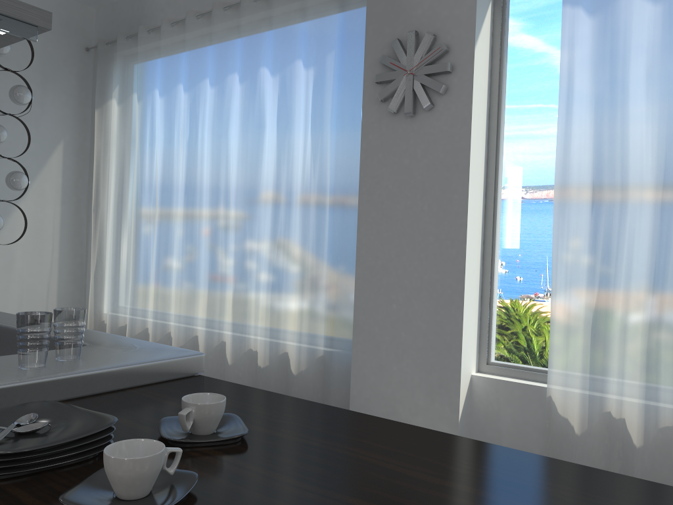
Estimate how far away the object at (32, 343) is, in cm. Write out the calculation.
Opposite edges: (34, 311), (34, 368)
Real span ≈ 12.5 cm
Span in the image = 368 - 311 = 57 px
Focal length ≈ 580 px
Depth = focal length · real span / span in the image = 580 · 12.5 / 57 = 127.2 cm
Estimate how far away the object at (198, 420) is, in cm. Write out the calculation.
Opposite edges: (159, 433), (246, 426)
Real span ≈ 15.6 cm
Span in the image = √((246 - 159)² + (433 - 426)²) = 87 px
Depth = focal length · real span / span in the image = 580 · 15.6 / 87 = 104.0 cm
